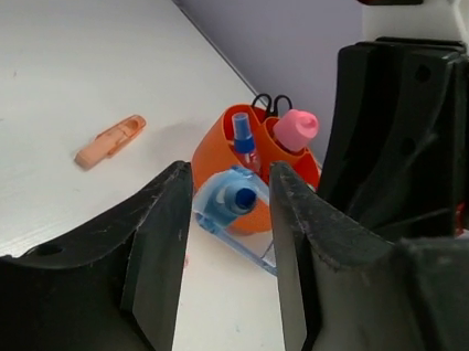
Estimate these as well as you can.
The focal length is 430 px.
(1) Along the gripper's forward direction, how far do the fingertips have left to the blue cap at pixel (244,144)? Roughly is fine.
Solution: 19 cm forward.
